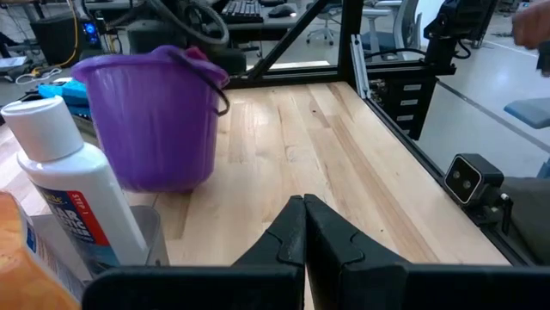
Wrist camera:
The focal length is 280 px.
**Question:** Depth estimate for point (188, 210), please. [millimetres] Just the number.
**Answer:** 334

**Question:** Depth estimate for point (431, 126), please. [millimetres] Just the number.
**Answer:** 2125

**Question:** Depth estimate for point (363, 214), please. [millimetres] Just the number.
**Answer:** 319

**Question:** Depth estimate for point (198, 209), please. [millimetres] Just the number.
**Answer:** 335

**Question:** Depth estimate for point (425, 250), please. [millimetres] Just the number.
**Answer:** 276

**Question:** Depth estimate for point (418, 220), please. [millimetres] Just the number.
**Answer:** 307

